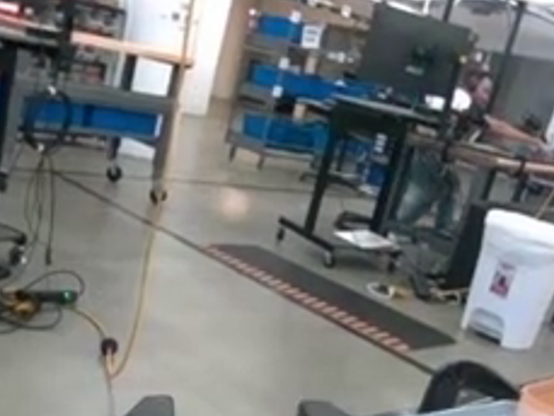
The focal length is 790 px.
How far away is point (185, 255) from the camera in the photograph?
421.0 cm

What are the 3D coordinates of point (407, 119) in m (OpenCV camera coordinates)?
(0.765, -0.518, 4.983)

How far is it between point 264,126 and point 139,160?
3.152ft

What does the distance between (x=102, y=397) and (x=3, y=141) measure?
146.7 cm

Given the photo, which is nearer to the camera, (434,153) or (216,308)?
(216,308)

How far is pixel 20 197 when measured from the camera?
4.476 metres

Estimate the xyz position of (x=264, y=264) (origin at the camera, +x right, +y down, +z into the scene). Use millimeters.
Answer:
(-78, 318, 4354)

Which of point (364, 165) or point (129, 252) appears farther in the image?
point (364, 165)

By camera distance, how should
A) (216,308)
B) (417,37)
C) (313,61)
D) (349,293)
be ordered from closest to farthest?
(216,308), (349,293), (417,37), (313,61)

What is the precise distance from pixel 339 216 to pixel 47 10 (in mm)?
2767

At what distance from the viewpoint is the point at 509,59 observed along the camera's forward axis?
19.421 ft

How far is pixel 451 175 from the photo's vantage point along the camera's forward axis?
5234mm

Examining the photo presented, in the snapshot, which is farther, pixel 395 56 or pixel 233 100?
pixel 233 100

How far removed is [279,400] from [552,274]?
1.844 metres

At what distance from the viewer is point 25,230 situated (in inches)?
148.94

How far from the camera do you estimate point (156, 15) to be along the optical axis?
217.82 inches

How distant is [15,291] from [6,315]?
22.2 centimetres

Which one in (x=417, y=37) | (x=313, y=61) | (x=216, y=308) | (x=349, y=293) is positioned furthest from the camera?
(x=313, y=61)

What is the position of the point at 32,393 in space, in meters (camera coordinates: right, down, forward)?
(-0.767, 0.579, 2.348)

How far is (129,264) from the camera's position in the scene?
3.804 m

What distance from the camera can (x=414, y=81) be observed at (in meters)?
5.004

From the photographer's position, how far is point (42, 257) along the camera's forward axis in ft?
11.792

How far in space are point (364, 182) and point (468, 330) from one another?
1.793m
